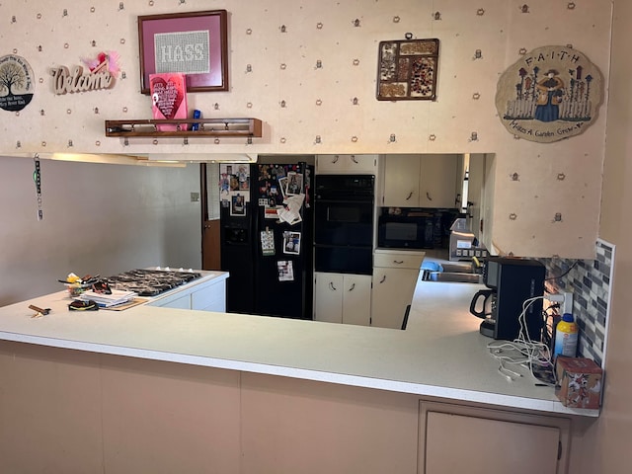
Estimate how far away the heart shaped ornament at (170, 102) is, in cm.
189.0
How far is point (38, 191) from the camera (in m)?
2.36
